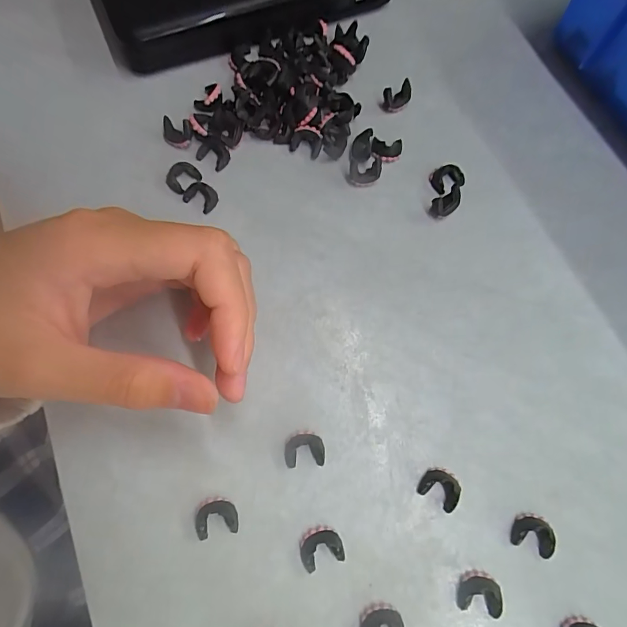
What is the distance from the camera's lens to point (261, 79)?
0.222 metres

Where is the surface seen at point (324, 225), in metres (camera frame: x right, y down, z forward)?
(0.005, -0.043, 0.212)

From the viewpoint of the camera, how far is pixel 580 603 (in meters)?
0.169

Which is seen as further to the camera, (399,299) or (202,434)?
(399,299)

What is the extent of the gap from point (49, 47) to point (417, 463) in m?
0.287

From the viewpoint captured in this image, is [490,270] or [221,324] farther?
[490,270]

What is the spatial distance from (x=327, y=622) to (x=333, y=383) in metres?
0.089

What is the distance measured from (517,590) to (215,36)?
288 mm

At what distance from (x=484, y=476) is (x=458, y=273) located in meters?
0.090

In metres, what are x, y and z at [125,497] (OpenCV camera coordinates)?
(-0.074, 0.072, 0.173)

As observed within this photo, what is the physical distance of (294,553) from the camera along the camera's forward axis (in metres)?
0.170

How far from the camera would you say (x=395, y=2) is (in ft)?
0.830

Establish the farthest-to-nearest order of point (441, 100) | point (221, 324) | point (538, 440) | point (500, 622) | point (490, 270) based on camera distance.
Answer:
point (441, 100)
point (490, 270)
point (538, 440)
point (500, 622)
point (221, 324)

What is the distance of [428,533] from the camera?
17.4cm

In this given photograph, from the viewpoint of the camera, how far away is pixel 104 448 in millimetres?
177

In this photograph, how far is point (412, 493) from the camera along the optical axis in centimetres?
17.8

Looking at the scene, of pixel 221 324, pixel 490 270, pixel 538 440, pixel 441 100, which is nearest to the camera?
pixel 221 324

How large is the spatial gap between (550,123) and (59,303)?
0.811ft

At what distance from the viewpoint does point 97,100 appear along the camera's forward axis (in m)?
0.229

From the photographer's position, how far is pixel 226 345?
0.141m

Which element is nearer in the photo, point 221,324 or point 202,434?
point 221,324

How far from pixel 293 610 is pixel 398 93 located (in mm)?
244

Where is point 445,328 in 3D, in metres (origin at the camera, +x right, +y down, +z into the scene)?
(0.060, 0.007, 0.200)
